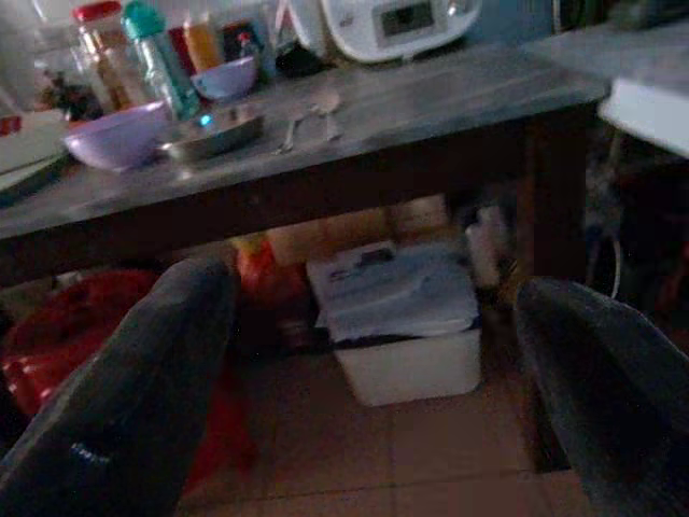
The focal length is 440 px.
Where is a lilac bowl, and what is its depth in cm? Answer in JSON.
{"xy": [94, 145], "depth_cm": 57.7}
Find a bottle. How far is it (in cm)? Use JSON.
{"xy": [168, 81], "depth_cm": 82.4}
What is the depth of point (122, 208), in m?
0.523
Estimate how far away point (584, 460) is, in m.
0.075
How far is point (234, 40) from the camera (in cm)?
101.9
